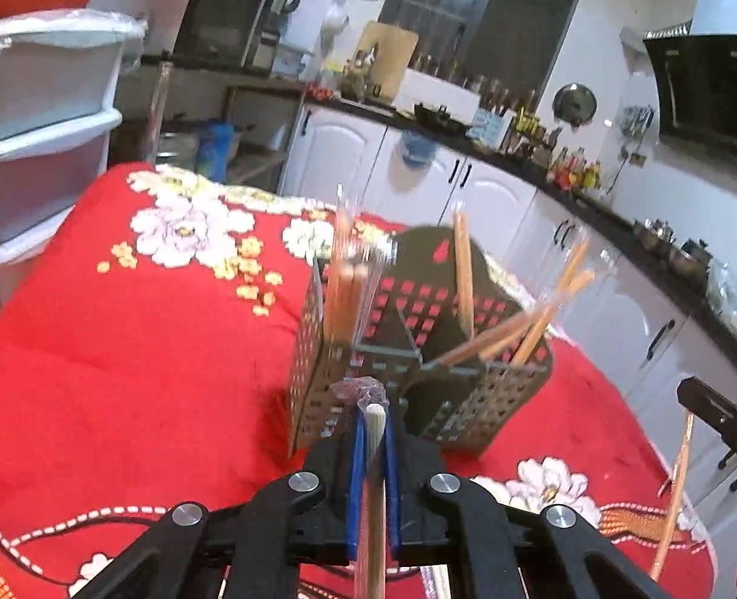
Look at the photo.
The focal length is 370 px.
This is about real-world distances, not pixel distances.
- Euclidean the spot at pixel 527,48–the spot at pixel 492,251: 1.43m.
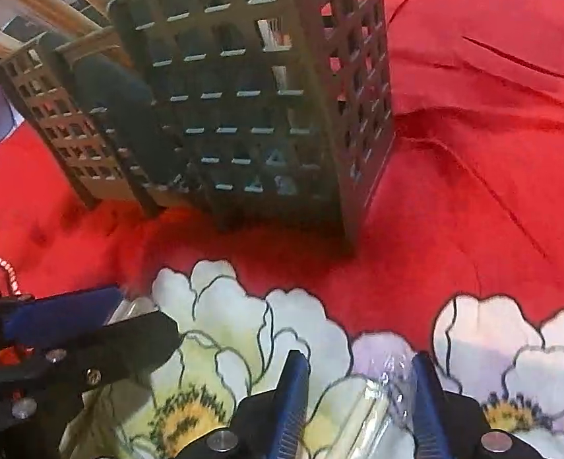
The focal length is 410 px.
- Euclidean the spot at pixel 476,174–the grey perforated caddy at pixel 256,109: 0.09m.
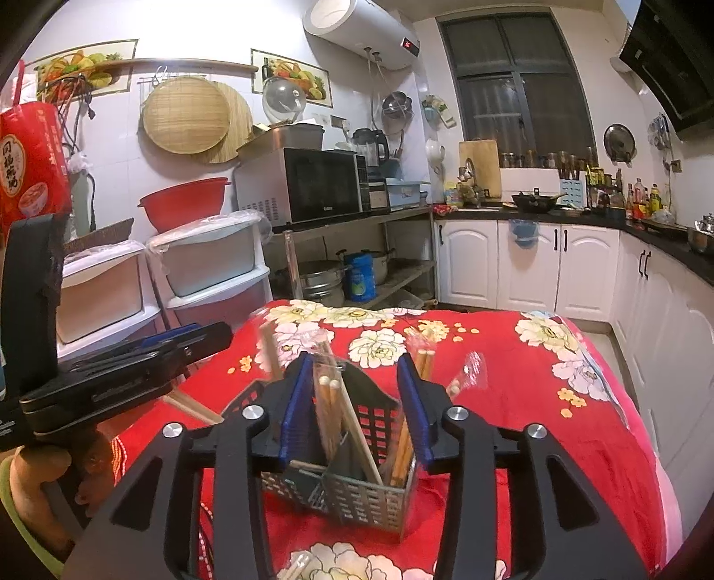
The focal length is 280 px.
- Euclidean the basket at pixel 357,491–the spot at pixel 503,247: 1.64m.
